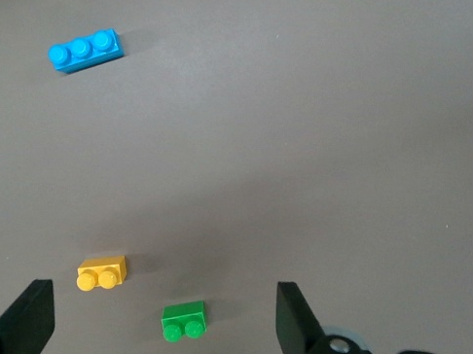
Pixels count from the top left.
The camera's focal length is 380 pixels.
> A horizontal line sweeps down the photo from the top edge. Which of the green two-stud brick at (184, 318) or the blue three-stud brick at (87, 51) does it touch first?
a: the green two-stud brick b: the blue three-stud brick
b
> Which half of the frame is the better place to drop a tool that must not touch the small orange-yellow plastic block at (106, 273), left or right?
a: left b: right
b
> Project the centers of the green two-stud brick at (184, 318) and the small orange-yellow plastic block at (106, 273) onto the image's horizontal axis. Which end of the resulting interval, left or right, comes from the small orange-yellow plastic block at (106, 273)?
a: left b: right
a
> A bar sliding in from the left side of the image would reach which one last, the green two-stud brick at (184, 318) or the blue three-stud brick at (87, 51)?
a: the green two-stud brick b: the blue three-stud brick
a
